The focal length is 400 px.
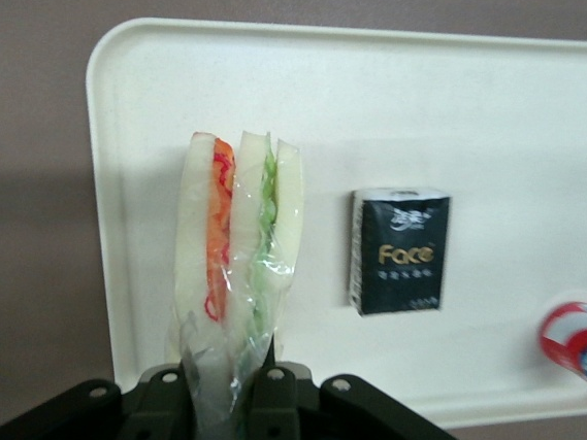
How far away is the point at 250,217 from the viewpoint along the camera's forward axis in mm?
154

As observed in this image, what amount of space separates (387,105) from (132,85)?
147mm

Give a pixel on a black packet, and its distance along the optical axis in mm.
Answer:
[399, 249], 247 mm

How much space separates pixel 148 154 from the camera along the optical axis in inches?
8.81

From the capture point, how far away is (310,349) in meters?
0.271

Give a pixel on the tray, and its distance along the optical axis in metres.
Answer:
(414, 98), 0.245 metres

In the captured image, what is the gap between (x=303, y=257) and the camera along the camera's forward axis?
25.6 cm

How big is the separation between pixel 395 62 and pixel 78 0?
17.7 centimetres

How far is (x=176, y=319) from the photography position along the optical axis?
0.138 m

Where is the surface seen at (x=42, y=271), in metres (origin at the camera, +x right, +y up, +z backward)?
(-0.148, -0.031, -0.232)

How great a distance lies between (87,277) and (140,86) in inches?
4.63

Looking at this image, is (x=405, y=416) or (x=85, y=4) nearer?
(x=405, y=416)

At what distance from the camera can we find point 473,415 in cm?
31.0

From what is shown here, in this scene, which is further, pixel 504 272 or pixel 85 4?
pixel 504 272

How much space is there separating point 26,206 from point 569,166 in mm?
345

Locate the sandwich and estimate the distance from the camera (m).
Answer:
(237,231), 0.151 m

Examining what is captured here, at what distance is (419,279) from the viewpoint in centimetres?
25.3

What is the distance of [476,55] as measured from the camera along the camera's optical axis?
0.245 meters

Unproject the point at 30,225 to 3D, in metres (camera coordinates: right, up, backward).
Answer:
(-0.151, -0.003, -0.224)

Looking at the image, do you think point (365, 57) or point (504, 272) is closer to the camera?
point (365, 57)
